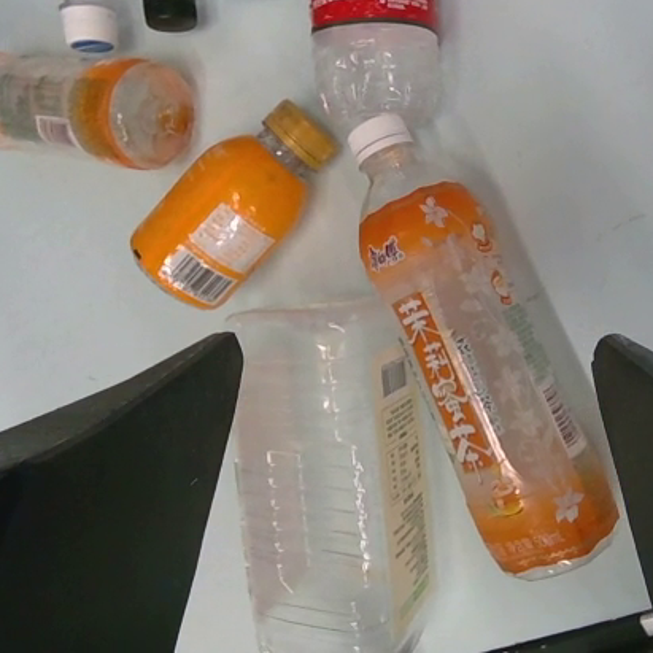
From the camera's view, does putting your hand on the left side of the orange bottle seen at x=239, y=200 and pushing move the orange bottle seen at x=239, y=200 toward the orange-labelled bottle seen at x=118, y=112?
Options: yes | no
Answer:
no
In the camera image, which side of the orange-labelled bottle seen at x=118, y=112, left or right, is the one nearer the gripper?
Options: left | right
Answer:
right
